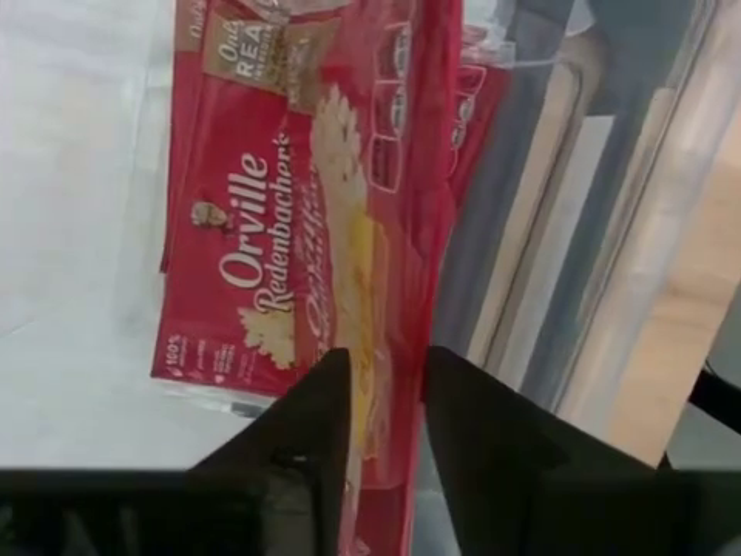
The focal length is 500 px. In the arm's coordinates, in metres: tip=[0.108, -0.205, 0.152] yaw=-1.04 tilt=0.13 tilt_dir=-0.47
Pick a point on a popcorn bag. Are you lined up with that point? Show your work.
Popcorn bag: pixel (252, 283)
Spot straight below the gripper: (380, 358)
Error right in the picture ~ -0.033 m
Error up in the picture ~ -0.009 m (as if seen from straight overhead; perspective puts the point's pixel above the landing spot)
Picture right, in the arm's axes = (cos(yaw), sin(yaw)) = (cos(-1.04), sin(-1.04)) = (0.506, -0.862)
Picture up, in the arm's axes = (-sin(yaw), cos(yaw)) = (0.862, 0.506)
Move = error right * picture right + error up * picture up = -0.033 * (0.506, -0.862) + (-0.009) * (0.862, 0.506) = (-0.024, 0.024) m
Goal = tip + move = (0.108, -0.205) + (-0.024, 0.024) = (0.084, -0.181) m
Length of the move = sqrt((-0.024)**2 + 0.024**2) = 0.034 m
Lined up (within 0.02 m)? 0.034 >= 0.02, so no
